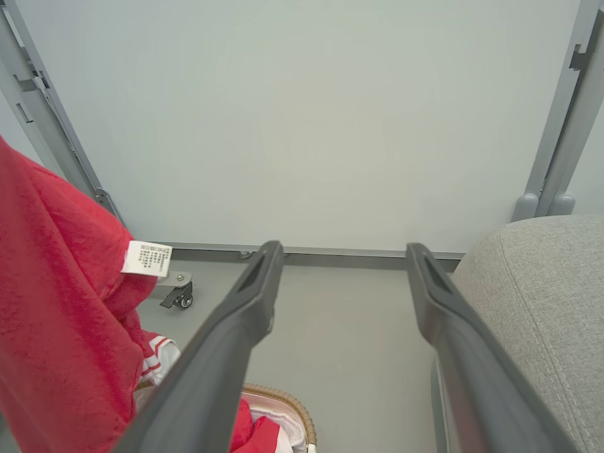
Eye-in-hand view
Of pixel (179,247) and pixel (572,21), the one nearer the lens is pixel (572,21).
Of pixel (583,165) and pixel (171,199), the one nearer the lens is pixel (583,165).
Of pixel (535,49) and pixel (512,197), the one nearer the lens is pixel (535,49).
The distance separating pixel (572,21) and pixel (583,165) is roughly 25cm.
A string stretched from pixel (512,197) to pixel (535,49) would measure 27cm.
distance from pixel (171,199) to pixel (299,136) is roughly 36cm
